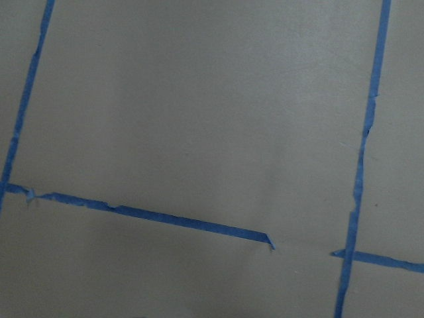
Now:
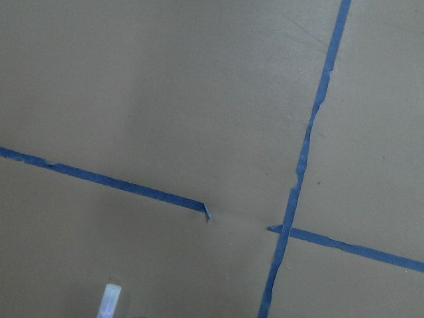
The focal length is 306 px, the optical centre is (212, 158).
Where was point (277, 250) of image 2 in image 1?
[343, 275]
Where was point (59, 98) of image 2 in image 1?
[117, 142]
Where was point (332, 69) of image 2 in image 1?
[377, 95]
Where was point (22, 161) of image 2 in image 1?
[85, 205]
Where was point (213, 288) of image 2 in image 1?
out of view
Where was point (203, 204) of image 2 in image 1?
[265, 234]
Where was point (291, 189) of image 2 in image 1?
[350, 213]
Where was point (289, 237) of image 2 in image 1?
[353, 261]
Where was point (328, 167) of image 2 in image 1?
[384, 189]
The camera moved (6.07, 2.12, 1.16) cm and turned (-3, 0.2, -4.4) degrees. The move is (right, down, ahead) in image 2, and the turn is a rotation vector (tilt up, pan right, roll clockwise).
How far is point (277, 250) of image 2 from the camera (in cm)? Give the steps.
Same point in image 1: (343, 275)
Lens distortion: small
Corrected for the turn = (343, 275) rotated by (3, -0.2, 4.4) degrees = (331, 266)
Parallax in x = 331 − 277 = 54 px
Pixels from centre = 331 − 212 = 119 px
Depth = (focal length × move right − pixels from centre × move ahead) ÷ parallax = (306 × 6.07 − 119 × 1.16) ÷ 54 = (1857.42 − 138.04) ÷ 54 = 1719.38 ÷ 54 = 31.8 cm
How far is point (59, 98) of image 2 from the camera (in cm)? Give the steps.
Same point in image 1: (117, 142)
Lens distortion: small
Corrected for the turn = (117, 142) rotated by (3, -0.2, 4.4) degrees = (118, 119)
Parallax in x = 118 − 59 = 59 px
Pixels from centre = 118 − 212 = -94 px
Depth = (focal length × move right − pixels from centre × move ahead) ÷ parallax = (306 × 6.07 − (-94) × 1.16) ÷ 59 = (1857.42 − (-109.04)) ÷ 59 = 1966.46 ÷ 59 = 33.3 cm
